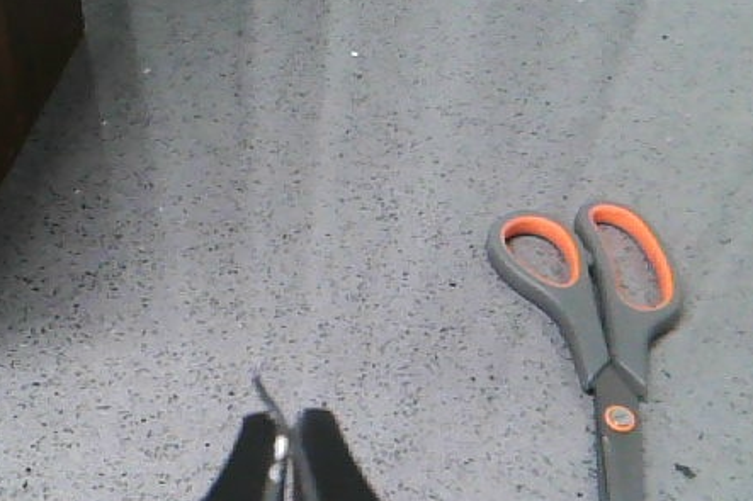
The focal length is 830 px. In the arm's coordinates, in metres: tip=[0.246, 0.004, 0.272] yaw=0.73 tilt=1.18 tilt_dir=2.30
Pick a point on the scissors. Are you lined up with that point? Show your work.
Scissors: pixel (607, 330)
Going straight down, the gripper lands: below the picture
Error right in the picture ≈ 0.124 m
Error up in the picture ≈ 0.152 m
Picture right, in the arm's axes = (cos(yaw), sin(yaw)) = (cos(0.73), sin(0.73)) = (0.745, 0.667)
Picture up, in the arm's axes = (-sin(yaw), cos(yaw)) = (-0.667, 0.745)
Move = error right × picture right + error up × picture up = 0.124 × (0.745, 0.667) + 0.152 × (-0.667, 0.745) = (-0.009, 0.196) m
Target = tip + move = (0.246, 0.004) + (-0.009, 0.196) = (0.237, 0.200) m
Distance to move = √((-0.009)² + 0.196²) = 0.196 m
Lined up (within 0.02 m)? 0.196 ≥ 0.02, so no
